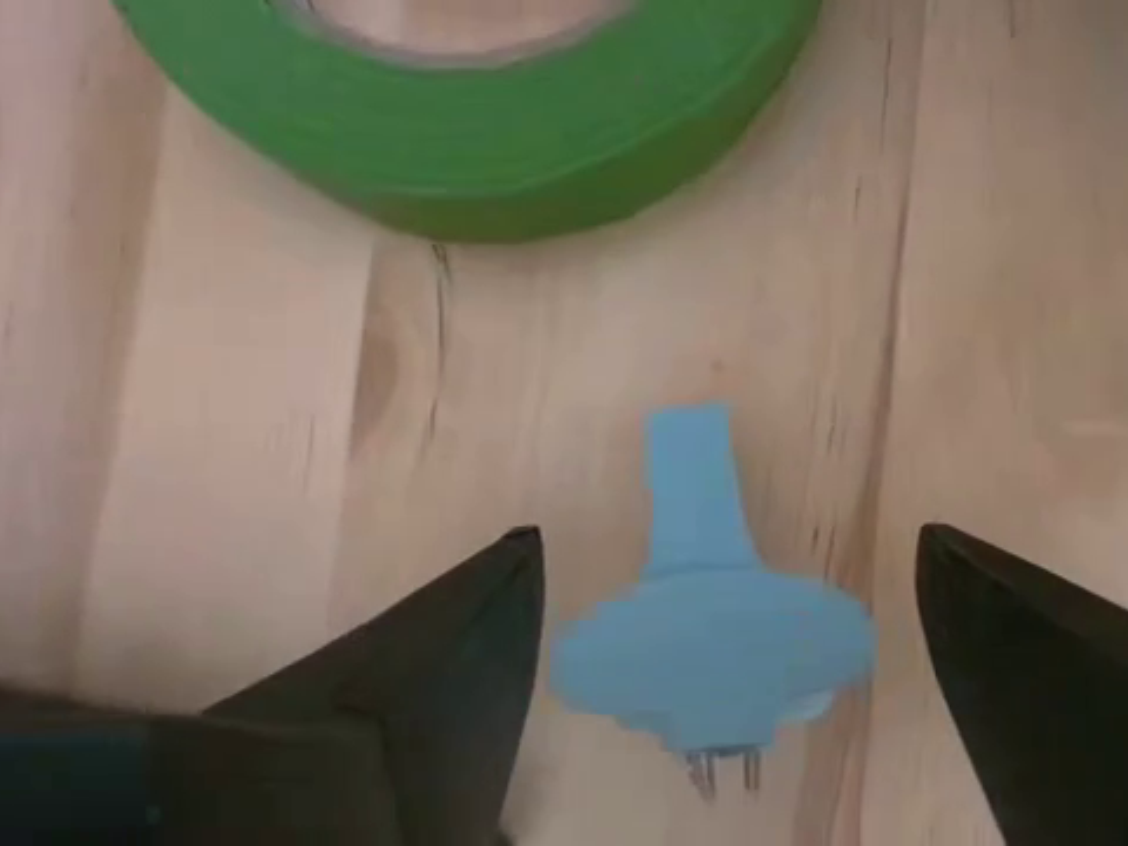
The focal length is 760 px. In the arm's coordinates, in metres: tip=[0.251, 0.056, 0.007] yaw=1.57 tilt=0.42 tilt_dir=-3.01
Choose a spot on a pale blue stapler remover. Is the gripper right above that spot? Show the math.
Pale blue stapler remover: pixel (715, 656)
Going straight down, the gripper lands at: (738, 557)
Offset right in the image ≈ -0.003 m
Offset up in the image ≈ -0.008 m
Image right, in the arm's axes = (cos(yaw), sin(yaw)) = (cos(1.57), sin(1.57)) = (0.001, 1.000)
Image up, in the arm's axes = (-sin(yaw), cos(yaw)) = (-1.000, 0.001)
Move = offset right · image right + offset up · image up = -0.003 · (0.001, 1.000) + (-0.008) · (-1.000, 0.001) = (0.008, -0.003) m
Goal = tip + move = (0.251, 0.056) + (0.008, -0.003) = (0.259, 0.053) m
Length of the move = √(0.008² + (-0.003)²) = 0.009 m
Lined up (within 0.02 m)? 0.009 < 0.02, so yes
